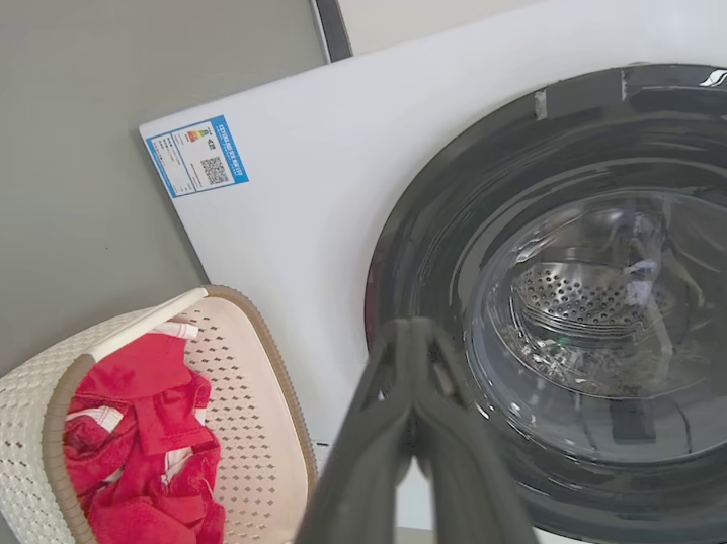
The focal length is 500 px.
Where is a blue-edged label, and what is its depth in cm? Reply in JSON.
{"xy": [191, 152], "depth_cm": 48.6}
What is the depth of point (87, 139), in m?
0.458
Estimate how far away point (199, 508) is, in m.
0.467
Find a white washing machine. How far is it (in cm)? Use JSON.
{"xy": [700, 177], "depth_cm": 39.5}
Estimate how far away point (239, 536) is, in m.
0.504
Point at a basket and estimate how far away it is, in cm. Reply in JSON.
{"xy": [254, 415], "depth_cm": 51.6}
